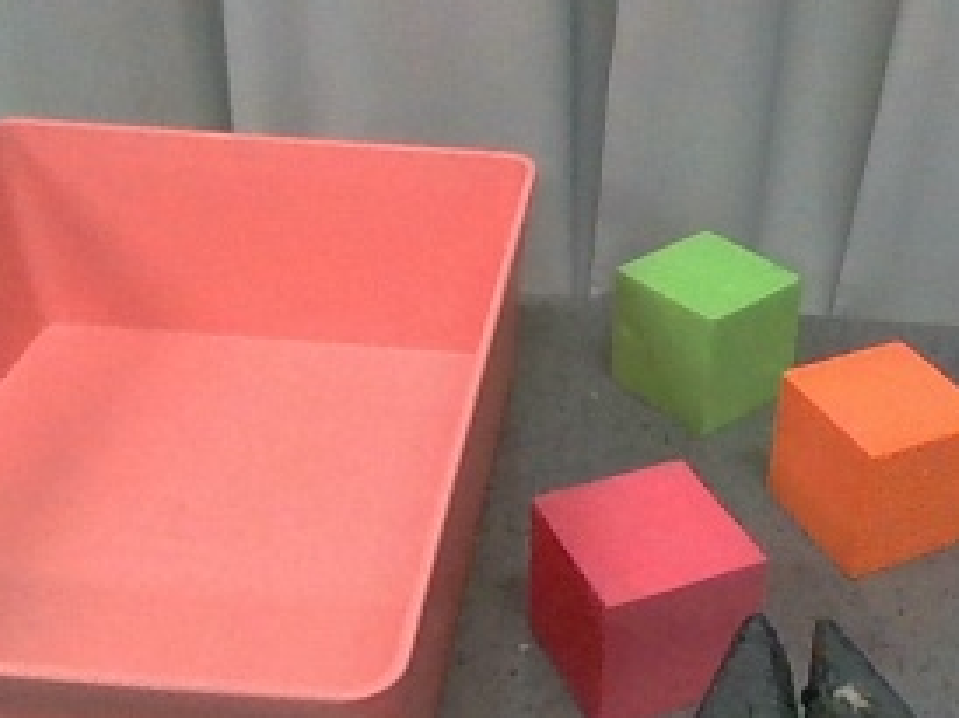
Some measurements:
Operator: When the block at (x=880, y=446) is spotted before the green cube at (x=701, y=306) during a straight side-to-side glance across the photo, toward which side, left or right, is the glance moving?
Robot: Left
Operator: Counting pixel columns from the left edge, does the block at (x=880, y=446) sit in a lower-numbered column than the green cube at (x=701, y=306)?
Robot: No
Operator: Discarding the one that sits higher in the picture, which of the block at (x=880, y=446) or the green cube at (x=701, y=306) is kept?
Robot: The block
